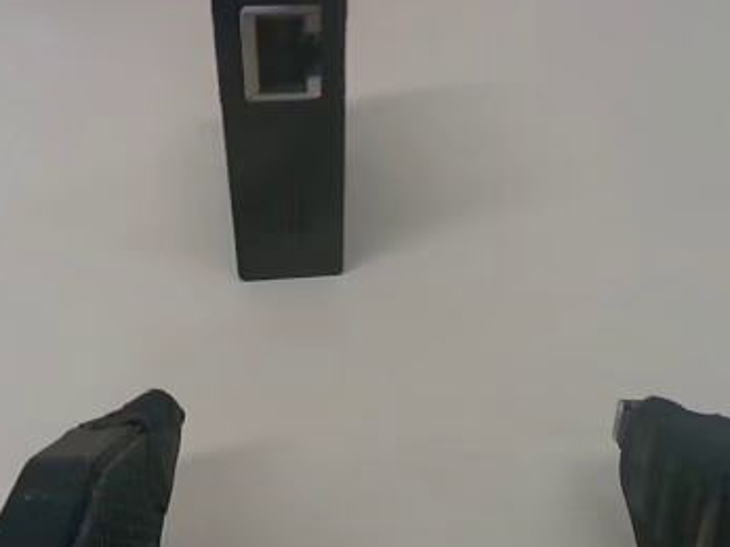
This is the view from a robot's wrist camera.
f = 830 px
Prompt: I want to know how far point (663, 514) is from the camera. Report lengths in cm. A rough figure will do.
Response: Around 9 cm.

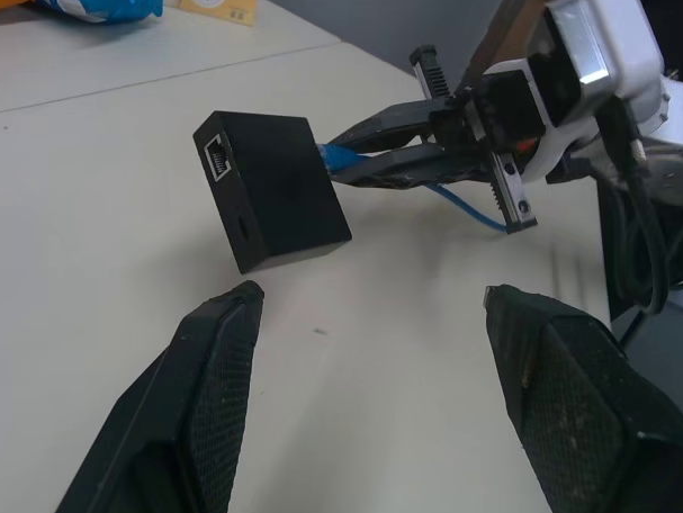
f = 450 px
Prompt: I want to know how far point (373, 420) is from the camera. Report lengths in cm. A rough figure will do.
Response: Around 20 cm.

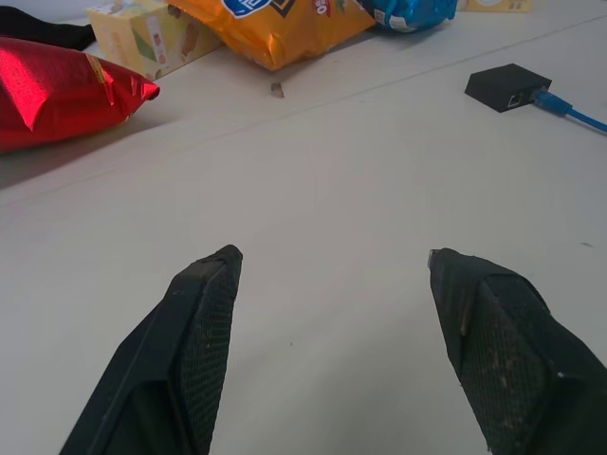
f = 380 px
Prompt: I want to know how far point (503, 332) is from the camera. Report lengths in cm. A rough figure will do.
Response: Around 7 cm.

